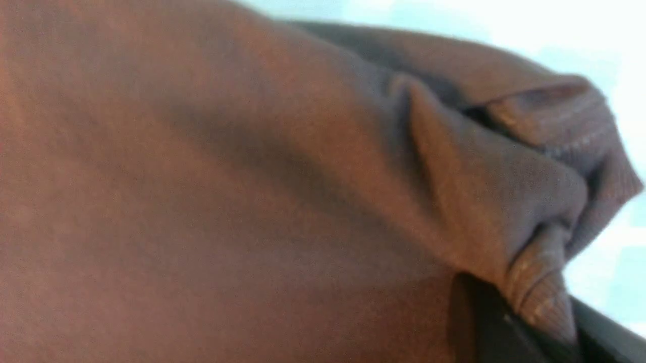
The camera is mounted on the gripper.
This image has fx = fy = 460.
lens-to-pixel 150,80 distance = 0.132 m
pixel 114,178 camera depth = 0.137 m
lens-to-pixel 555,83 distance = 0.118 m
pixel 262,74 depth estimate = 0.131 m
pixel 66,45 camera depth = 0.132 m
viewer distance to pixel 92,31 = 0.131 m
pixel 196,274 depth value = 0.137 m
